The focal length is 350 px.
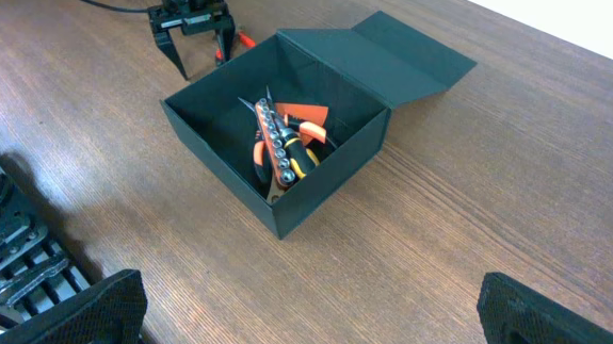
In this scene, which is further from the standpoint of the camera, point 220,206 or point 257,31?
point 257,31

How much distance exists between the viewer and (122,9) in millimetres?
600

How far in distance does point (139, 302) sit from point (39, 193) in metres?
0.446

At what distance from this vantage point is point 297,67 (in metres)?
0.479

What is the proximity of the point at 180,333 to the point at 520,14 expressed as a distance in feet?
2.361

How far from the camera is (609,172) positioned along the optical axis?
43.5 centimetres

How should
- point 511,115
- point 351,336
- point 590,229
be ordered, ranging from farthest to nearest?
point 511,115, point 590,229, point 351,336

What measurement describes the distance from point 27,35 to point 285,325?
2.179ft

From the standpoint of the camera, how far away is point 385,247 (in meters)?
0.389

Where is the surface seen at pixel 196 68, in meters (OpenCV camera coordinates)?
(-0.175, -0.165, 0.550)

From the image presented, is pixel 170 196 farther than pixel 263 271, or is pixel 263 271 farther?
pixel 170 196

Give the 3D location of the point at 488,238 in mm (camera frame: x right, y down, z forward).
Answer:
(208, 75, 391)

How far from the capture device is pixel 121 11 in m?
0.603

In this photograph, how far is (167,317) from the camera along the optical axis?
1.164 feet

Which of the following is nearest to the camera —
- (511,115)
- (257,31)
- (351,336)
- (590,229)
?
(351,336)

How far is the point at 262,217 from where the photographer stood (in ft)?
1.273

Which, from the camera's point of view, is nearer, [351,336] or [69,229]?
[351,336]

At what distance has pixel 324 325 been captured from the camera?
13.71 inches

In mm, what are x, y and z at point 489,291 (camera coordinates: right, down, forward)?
(48, 31, 90)

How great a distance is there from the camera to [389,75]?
1.554 feet

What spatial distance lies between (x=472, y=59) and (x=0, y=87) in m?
0.748

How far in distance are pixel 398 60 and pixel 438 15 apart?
6.26 inches

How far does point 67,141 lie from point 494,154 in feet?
1.900
